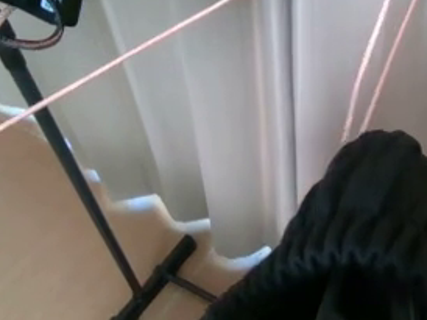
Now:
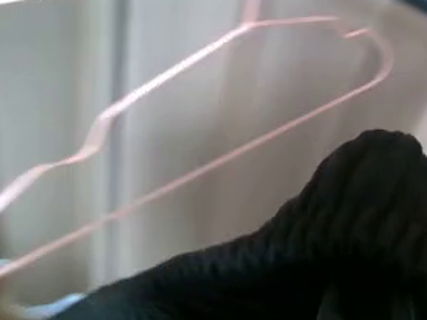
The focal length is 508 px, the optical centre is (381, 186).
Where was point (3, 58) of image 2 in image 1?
[191, 34]
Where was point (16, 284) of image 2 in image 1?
[219, 240]
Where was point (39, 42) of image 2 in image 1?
[218, 14]
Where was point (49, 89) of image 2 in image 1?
[229, 58]
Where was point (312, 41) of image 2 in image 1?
out of view
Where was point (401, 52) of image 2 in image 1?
out of view
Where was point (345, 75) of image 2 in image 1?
out of view
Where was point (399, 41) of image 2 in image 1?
out of view
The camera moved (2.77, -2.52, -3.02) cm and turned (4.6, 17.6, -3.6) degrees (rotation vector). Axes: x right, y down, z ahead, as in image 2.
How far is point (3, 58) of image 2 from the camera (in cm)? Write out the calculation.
Same point in image 1: (191, 34)
Lens distortion: too large to triangulate
Estimated depth ≈ 75.8 cm
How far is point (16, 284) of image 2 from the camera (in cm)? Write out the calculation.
Same point in image 1: (219, 240)
Lens distortion: too large to triangulate
Estimated depth ≈ 115.3 cm
